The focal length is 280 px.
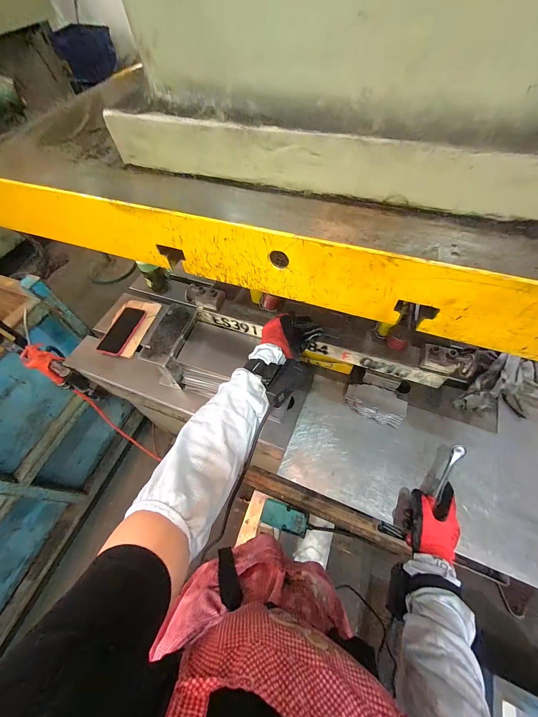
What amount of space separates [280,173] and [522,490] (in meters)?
0.726

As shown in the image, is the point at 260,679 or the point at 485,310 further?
the point at 485,310

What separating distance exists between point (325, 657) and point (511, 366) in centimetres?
68.6

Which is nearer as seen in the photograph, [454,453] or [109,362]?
[454,453]

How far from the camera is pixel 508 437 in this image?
0.606 metres

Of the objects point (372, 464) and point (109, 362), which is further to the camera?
point (109, 362)

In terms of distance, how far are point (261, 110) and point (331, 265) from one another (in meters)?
0.163

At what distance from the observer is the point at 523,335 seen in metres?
0.261

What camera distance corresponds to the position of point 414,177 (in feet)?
0.832

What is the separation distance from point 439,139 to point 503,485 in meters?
0.644

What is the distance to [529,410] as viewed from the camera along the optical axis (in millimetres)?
622

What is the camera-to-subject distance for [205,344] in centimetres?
66.0

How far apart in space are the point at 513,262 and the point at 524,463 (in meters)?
0.570

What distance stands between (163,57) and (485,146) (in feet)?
1.019

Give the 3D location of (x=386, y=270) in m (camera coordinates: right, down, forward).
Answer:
(0.111, -0.083, 0.259)

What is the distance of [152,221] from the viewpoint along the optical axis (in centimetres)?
32.2

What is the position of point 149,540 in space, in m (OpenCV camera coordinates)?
(-0.101, 0.154, 0.232)

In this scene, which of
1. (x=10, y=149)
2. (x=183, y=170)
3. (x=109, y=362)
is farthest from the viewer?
(x=109, y=362)

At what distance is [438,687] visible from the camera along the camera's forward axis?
1.003 feet

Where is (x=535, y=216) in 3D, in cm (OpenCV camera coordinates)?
(23.5, -12.5, 24.3)

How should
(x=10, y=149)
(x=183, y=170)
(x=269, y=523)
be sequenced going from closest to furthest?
(x=183, y=170) → (x=10, y=149) → (x=269, y=523)

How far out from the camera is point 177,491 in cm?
26.9

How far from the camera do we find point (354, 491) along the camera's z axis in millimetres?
564
